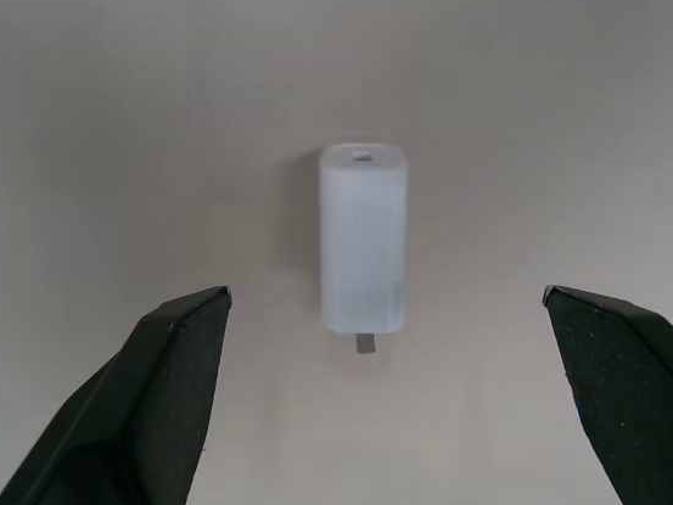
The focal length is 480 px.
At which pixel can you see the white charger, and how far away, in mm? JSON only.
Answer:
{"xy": [365, 241], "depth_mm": 126}

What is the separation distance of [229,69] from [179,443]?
10.9cm

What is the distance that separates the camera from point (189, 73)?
0.471ft

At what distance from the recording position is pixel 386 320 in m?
0.133

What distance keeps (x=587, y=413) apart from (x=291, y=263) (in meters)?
0.099

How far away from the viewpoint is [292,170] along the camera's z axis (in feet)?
0.502

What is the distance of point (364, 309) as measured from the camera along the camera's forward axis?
0.133 metres

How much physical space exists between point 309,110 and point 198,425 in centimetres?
9.8

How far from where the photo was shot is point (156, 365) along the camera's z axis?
67 mm

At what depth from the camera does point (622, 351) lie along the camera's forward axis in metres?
0.076

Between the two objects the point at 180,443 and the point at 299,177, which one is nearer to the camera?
the point at 180,443

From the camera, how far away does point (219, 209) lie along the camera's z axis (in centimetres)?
15.9

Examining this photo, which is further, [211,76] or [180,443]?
[211,76]

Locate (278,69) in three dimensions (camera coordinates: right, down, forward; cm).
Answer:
(-1.7, -5.3, 14.2)

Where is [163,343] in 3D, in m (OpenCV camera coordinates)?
(-0.025, 0.014, 0.071)

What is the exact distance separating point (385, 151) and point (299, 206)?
32mm

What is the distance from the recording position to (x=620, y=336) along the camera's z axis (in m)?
0.077
